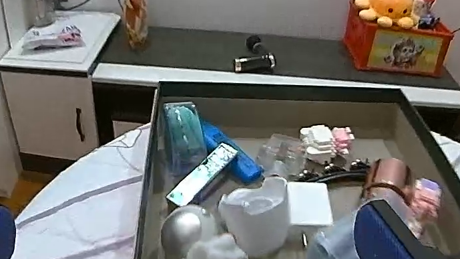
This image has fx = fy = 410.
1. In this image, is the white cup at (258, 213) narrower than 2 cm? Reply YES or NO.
NO
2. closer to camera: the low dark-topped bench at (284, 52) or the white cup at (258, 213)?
the white cup
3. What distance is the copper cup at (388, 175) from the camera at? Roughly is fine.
32 cm
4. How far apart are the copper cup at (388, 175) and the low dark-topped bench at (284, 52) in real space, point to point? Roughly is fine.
99 cm
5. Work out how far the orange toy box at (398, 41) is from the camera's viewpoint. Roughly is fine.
114 cm
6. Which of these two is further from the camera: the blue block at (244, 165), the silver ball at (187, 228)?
the blue block
